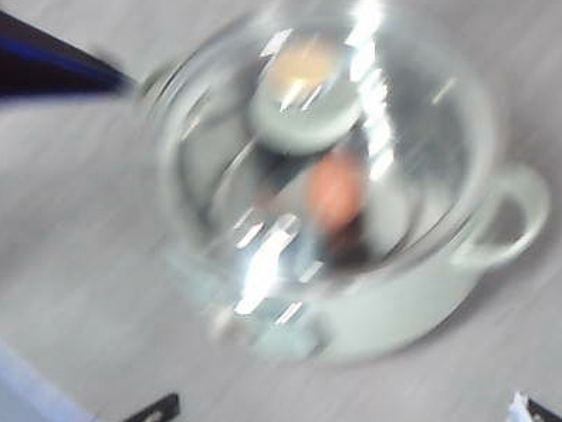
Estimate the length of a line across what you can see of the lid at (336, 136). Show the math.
Real span ≈ 22.5 cm
Opposite edges: (163, 198), (480, 86)
Span in pixels = √((480 - 163)² + (198 - 86)²) = 336 px
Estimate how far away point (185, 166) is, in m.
0.472
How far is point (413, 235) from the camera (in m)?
0.501
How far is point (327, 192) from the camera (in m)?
0.415
